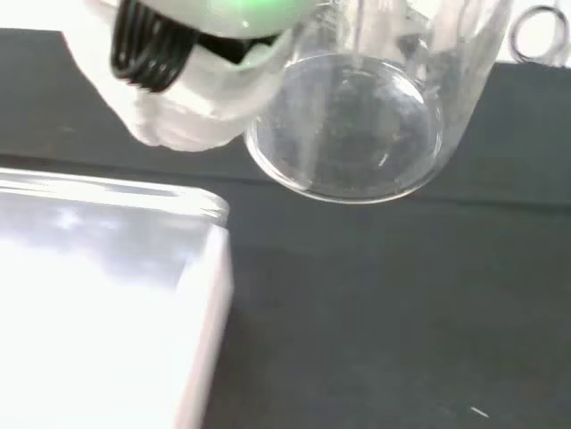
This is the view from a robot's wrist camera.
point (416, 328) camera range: 12.8in
